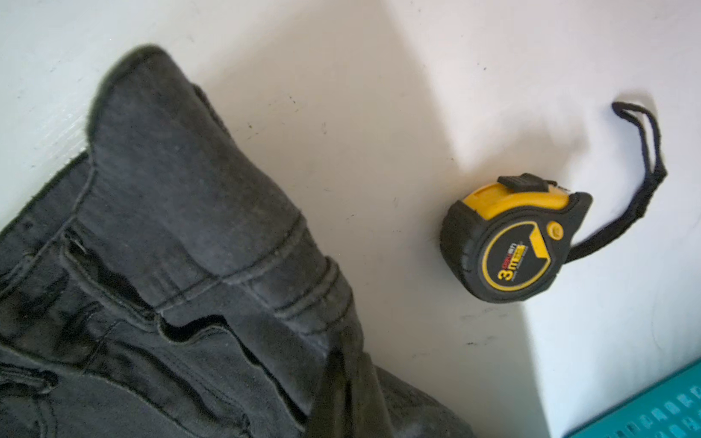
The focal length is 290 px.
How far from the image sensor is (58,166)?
141 millimetres

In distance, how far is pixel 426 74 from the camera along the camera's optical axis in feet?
0.46

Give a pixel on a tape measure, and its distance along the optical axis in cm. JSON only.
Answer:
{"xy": [513, 241], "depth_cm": 14.3}

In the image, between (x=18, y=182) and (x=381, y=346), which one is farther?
(x=381, y=346)

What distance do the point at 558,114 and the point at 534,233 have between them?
0.06 metres

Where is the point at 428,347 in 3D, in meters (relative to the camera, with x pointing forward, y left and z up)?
(0.213, -0.057, -0.087)

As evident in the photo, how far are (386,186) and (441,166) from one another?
0.105 ft

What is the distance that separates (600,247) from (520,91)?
4.34 inches

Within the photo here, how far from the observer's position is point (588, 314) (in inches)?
8.37

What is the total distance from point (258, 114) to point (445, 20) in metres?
0.10

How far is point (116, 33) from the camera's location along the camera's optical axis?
0.12 metres

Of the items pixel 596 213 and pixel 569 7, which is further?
pixel 596 213

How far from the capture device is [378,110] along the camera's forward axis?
0.14 m

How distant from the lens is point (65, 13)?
0.12 meters

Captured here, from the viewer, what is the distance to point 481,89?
145mm

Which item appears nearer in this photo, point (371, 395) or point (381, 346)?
point (371, 395)

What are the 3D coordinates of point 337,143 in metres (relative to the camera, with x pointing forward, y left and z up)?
(0.150, 0.007, 0.037)

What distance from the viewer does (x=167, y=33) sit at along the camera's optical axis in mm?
125
